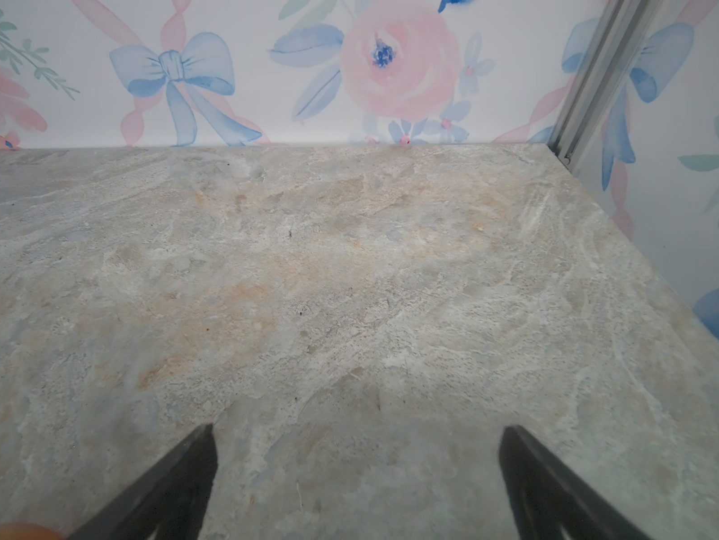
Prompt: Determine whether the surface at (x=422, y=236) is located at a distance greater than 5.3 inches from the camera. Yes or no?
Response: yes

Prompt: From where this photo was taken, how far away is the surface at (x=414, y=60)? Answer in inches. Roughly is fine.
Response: 14

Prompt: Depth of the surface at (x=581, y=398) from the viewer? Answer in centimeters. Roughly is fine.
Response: 18

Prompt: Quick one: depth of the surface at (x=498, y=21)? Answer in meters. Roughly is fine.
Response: 0.34

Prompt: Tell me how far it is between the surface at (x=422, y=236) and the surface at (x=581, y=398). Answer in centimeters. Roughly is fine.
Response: 16

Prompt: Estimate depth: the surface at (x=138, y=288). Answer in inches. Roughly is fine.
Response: 10

